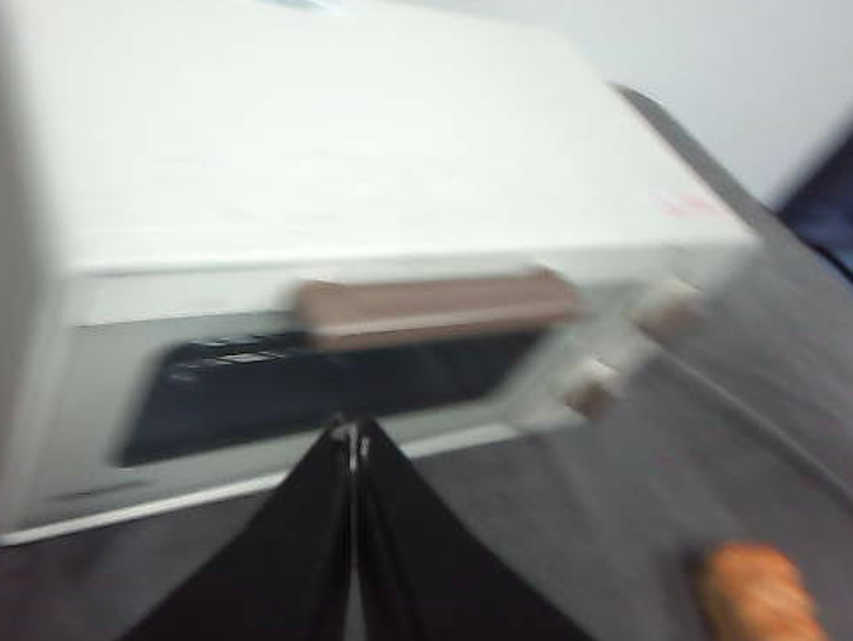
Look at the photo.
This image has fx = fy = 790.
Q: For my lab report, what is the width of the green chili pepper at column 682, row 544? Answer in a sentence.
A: This photo doesn't show any green chili pepper.
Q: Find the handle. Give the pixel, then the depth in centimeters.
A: column 439, row 309, 30.0 cm
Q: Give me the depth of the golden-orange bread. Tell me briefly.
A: Roughly 47.2 cm from the viewpoint.
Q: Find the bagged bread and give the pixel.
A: I can't tell, because I don't see any bagged bread.
